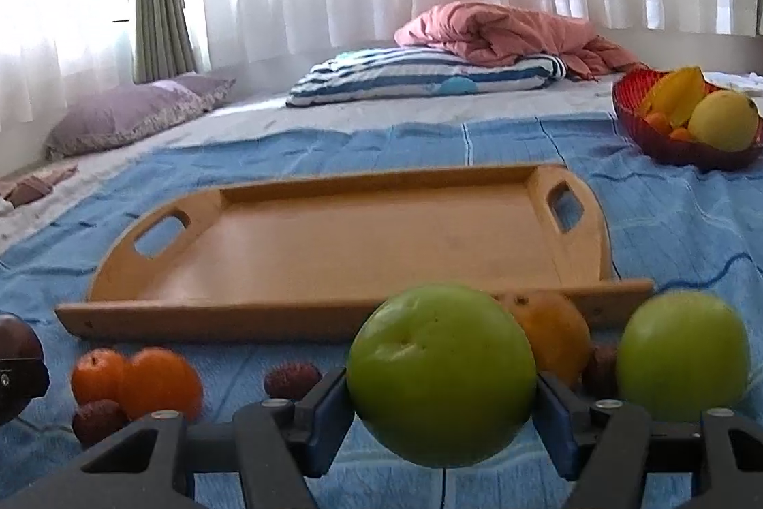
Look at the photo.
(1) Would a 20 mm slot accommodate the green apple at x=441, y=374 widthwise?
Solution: No.
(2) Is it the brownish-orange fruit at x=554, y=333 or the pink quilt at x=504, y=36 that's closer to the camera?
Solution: The brownish-orange fruit.
